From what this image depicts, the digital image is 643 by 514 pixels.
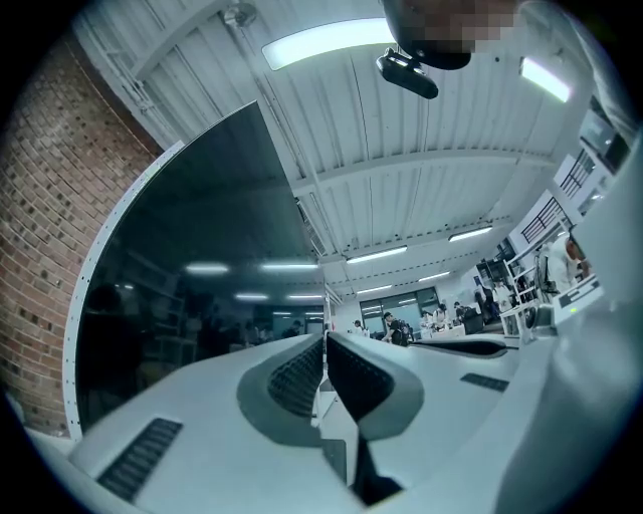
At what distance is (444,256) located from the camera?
403.5cm

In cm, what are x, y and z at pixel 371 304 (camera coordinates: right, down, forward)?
(173.1, 165.4, 507.6)

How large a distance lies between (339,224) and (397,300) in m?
4.13

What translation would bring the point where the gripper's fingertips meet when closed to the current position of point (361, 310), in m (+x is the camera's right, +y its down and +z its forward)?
(1.339, 1.774, 4.872)

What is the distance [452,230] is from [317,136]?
11.198 ft

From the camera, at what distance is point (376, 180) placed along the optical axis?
1828 mm

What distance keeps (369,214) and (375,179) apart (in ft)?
2.18

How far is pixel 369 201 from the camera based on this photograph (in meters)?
2.15

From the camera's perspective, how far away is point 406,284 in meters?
5.27

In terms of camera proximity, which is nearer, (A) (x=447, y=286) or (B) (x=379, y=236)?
(B) (x=379, y=236)

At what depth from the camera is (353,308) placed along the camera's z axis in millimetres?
4872

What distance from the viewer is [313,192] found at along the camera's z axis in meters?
1.96

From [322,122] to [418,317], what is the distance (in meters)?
6.02

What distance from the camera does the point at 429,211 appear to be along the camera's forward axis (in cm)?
236.0

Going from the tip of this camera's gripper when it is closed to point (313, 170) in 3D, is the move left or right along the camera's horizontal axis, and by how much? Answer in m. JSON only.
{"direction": "left", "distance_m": 0.093}

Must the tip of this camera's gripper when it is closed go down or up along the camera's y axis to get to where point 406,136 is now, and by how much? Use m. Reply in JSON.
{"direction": "up", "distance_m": 1.420}

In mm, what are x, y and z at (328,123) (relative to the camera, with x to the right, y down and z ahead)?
(59, -1337, 1216)

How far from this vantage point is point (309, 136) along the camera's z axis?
1.32m

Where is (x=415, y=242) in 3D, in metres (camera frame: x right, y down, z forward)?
(2.017, -0.337, 2.968)

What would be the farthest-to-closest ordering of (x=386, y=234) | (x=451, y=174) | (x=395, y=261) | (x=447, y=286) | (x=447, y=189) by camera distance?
(x=447, y=286)
(x=395, y=261)
(x=386, y=234)
(x=447, y=189)
(x=451, y=174)

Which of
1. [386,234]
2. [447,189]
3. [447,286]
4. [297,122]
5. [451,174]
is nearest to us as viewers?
[297,122]

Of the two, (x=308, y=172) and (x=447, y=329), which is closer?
(x=308, y=172)

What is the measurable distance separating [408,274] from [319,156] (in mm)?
4825

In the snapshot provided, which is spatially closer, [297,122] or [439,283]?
[297,122]

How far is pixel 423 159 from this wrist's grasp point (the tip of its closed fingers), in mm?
2063

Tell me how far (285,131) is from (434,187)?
2209 mm

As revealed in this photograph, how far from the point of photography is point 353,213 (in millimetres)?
2365
